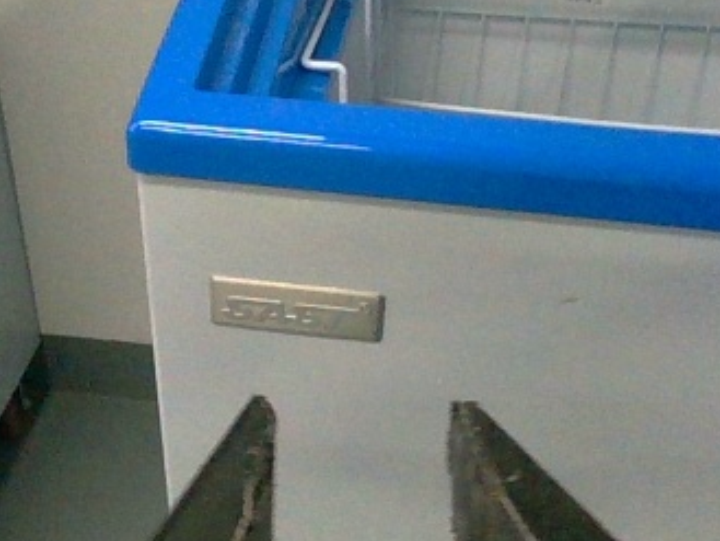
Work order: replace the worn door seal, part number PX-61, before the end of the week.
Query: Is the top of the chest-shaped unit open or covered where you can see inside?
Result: It looks open.
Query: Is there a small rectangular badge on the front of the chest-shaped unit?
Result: Yes, there is.
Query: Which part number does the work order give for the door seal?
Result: The part number for the door seal is PX-61.
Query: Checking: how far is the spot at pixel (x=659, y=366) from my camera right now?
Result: Estimated at 13.9 inches.
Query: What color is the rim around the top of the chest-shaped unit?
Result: The rim is bright blue.
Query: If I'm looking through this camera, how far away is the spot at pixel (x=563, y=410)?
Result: About 14.6 inches from the camera.
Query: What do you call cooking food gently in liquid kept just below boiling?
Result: Simmering.
